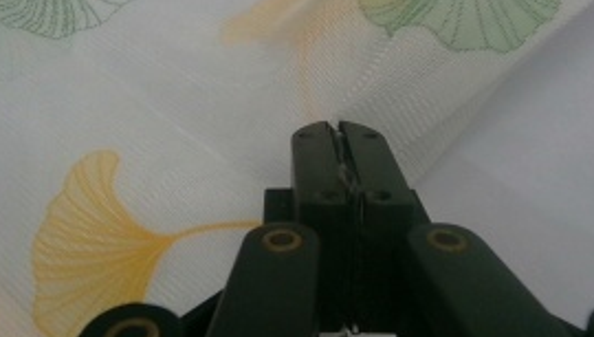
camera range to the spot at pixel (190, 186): 11.6 centimeters.
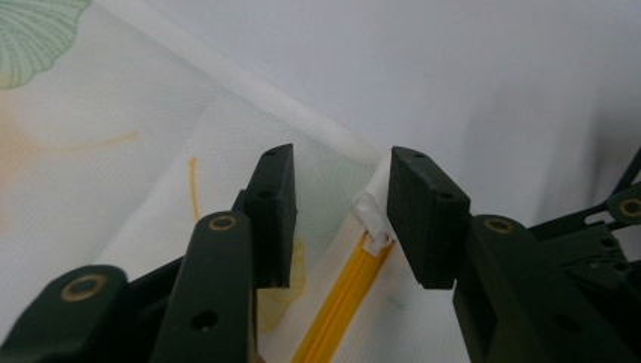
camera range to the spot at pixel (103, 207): 10.8 centimeters.
